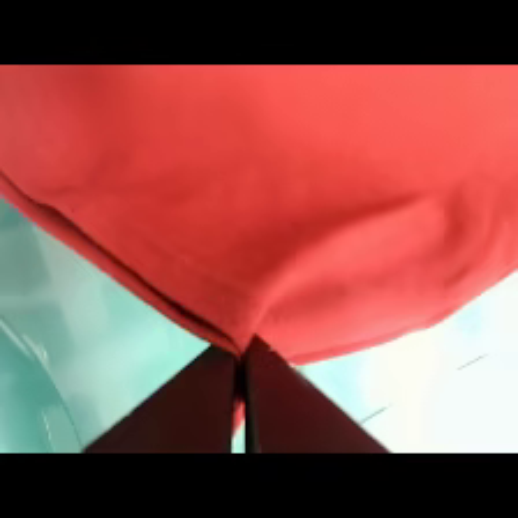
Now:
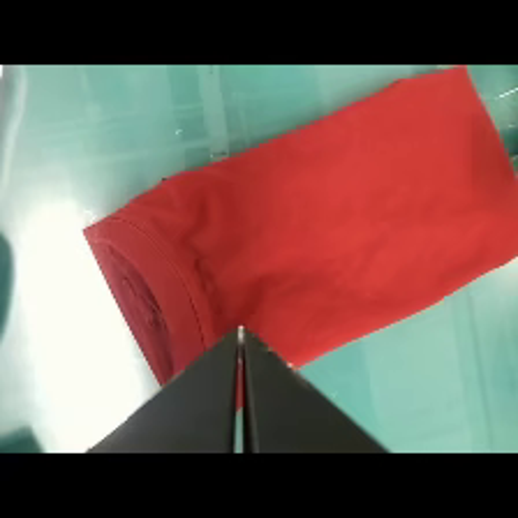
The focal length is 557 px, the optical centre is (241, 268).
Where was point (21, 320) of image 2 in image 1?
out of view
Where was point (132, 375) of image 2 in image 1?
out of view
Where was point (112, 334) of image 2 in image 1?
out of view
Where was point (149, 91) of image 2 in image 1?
out of view
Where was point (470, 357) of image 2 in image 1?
out of view
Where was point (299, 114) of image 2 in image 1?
out of view
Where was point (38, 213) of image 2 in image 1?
out of view
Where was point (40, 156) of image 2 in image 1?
out of view
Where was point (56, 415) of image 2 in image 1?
out of view
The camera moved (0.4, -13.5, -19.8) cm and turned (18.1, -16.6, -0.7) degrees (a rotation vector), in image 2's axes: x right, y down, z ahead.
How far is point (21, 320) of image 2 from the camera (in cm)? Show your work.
Same point in image 1: out of view, so can't triangulate
Estimated depth ~ 43.3 cm
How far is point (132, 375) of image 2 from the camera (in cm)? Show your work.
Same point in image 1: out of view, so can't triangulate
Estimated depth ~ 44.7 cm
